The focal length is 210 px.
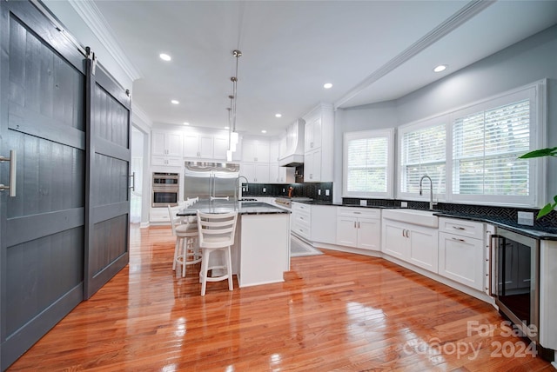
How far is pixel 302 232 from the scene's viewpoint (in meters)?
4.47

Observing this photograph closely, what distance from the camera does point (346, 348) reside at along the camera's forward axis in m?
1.50

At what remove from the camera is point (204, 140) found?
615 cm

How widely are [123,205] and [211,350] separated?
2.26 metres

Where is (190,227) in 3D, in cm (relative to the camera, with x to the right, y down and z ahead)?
(-118, 55, 281)

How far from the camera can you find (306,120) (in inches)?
193

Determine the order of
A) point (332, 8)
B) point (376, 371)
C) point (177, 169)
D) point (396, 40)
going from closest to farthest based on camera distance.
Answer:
point (376, 371)
point (332, 8)
point (396, 40)
point (177, 169)

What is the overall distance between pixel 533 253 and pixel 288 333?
1.90 m

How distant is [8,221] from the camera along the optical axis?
1.29m

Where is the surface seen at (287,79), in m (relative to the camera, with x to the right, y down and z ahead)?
(0.14, -1.67, 3.31)

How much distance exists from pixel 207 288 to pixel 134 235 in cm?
339

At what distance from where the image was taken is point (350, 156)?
4176 millimetres

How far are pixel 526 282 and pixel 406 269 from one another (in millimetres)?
1411

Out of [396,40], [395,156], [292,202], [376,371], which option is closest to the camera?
[376,371]

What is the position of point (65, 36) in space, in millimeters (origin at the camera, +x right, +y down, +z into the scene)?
(-1759, -1234, 1745)

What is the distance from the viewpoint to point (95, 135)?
2.14 m

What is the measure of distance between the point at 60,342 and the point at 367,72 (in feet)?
14.2

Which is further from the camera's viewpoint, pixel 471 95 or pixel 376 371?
pixel 471 95

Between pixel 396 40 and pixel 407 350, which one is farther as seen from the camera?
pixel 396 40

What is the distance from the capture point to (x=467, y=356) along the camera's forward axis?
4.79 feet

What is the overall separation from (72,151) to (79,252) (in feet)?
3.10

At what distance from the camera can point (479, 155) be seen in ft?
8.45

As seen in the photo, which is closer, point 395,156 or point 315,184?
point 395,156
